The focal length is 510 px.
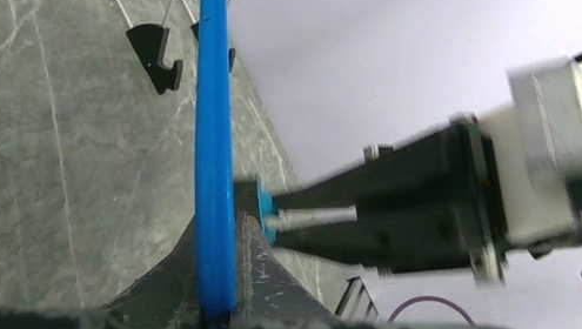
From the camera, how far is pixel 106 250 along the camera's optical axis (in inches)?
14.23

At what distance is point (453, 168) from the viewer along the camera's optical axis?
23.5 cm

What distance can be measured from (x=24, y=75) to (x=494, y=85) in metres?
0.572

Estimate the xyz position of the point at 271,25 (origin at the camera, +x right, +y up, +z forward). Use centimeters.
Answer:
(-3.1, 21.1, 77.0)

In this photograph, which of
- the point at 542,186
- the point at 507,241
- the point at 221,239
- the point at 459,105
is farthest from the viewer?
the point at 459,105

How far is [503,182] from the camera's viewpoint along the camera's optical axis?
236 millimetres

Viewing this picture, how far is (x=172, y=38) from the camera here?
0.580 m

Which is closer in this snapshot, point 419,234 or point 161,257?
point 419,234

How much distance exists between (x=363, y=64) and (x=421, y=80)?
0.084 metres

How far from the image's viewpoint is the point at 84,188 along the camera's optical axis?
14.37 inches

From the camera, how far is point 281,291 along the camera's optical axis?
8.8cm

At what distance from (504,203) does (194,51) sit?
1.543ft

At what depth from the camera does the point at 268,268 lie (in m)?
0.099

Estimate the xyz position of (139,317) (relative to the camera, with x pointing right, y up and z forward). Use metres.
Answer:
(-0.022, -0.022, 0.073)

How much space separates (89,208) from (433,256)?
9.76 inches

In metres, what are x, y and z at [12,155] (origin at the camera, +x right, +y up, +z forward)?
(-0.183, 0.006, 0.319)

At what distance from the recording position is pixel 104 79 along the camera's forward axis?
0.437m

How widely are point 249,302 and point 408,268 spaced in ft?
0.622

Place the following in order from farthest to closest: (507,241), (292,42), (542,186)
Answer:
(292,42), (507,241), (542,186)

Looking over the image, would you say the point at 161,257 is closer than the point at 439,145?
No

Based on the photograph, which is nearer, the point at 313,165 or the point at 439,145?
the point at 439,145

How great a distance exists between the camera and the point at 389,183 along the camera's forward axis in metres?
0.252

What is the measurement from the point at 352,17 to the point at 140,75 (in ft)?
1.168
